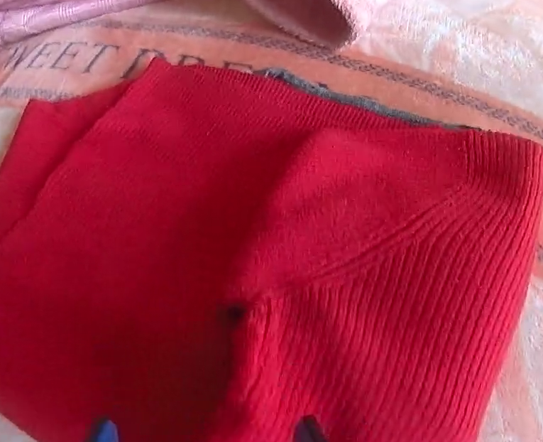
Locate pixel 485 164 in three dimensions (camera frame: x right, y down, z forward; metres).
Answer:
(0.123, -0.038, 0.229)

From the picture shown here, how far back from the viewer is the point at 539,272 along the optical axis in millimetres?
221

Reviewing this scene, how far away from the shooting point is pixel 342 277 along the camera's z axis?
18.0 cm

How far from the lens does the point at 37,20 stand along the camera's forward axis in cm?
38.6

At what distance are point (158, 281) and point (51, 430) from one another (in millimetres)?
100

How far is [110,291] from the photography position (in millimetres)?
227

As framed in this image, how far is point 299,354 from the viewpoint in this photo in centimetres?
16.5

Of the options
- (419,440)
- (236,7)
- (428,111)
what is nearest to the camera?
(419,440)

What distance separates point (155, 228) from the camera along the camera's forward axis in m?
0.248

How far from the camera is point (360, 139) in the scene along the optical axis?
0.257 m

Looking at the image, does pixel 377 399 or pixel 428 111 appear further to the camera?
pixel 428 111

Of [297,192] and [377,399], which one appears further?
[297,192]

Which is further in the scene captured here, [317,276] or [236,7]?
[236,7]

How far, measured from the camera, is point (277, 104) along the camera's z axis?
0.293 m

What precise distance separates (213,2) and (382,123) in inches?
8.83

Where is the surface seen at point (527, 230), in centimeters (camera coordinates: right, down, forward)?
(13.4, -0.3, 20.0)

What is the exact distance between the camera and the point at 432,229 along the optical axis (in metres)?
0.195

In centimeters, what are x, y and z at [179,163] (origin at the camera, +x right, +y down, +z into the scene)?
(-5.8, -3.8, 27.5)

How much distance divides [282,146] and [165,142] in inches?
3.10

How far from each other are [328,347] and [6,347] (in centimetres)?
18.4

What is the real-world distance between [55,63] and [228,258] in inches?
11.19

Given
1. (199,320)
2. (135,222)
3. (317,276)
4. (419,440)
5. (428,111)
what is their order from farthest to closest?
(428,111) > (135,222) > (199,320) > (317,276) > (419,440)

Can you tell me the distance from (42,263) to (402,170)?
21.6 centimetres
